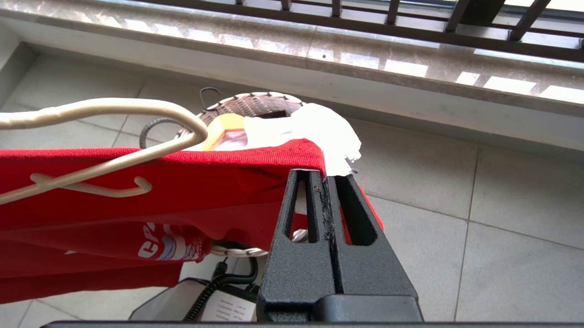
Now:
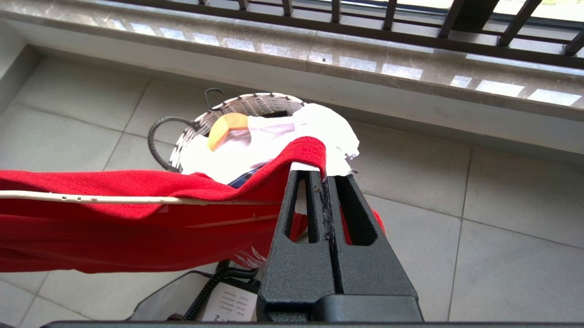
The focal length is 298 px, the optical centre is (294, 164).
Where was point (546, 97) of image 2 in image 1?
[560, 94]
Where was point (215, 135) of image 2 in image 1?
[210, 136]
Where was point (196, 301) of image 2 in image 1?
[192, 310]
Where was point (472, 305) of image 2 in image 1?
[479, 311]
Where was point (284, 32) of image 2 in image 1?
[282, 27]
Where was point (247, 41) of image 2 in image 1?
[244, 37]
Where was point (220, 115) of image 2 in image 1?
[215, 116]
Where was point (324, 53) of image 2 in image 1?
[324, 49]
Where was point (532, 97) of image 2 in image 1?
[544, 94]
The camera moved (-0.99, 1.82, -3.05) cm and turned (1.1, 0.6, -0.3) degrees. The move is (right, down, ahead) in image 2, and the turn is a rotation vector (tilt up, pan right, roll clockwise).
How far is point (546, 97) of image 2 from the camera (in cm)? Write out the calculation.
Match in image 1: (560, 94)
Lens distortion: small
With the camera's turn undone = (560, 94) rotated by (-1.1, -0.6, 0.3) degrees = (554, 102)
Shift in x = 554 - 546 = 8 px, too small to triangulate
Depth ≈ 67.6 cm
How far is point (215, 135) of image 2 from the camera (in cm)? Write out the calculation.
Match in image 1: (210, 136)
Lens distortion: small
With the camera's turn undone = (210, 136) rotated by (-1.1, -0.6, 0.3) degrees = (207, 141)
Shift in x = 207 - 215 = -8 px, too small to triangulate
Depth ≈ 68.0 cm
